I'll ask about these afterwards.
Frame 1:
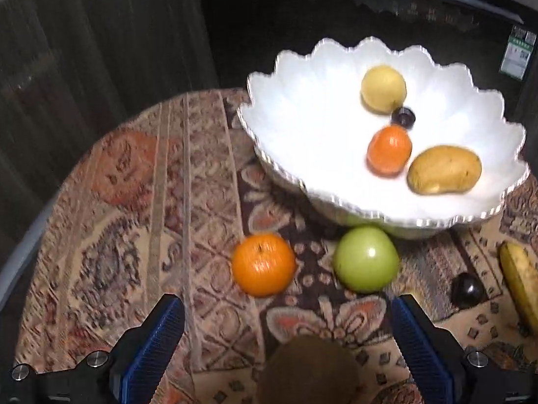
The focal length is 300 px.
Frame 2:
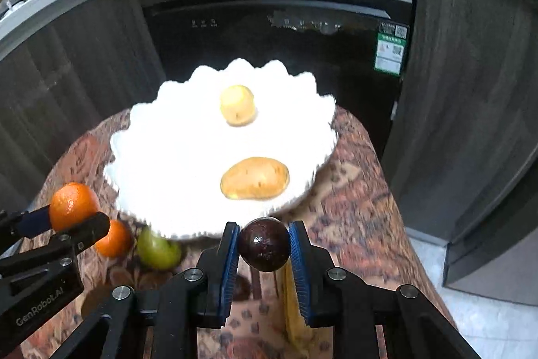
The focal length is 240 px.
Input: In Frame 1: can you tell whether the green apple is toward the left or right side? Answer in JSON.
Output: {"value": "right"}
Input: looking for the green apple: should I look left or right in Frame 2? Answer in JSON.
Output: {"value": "left"}
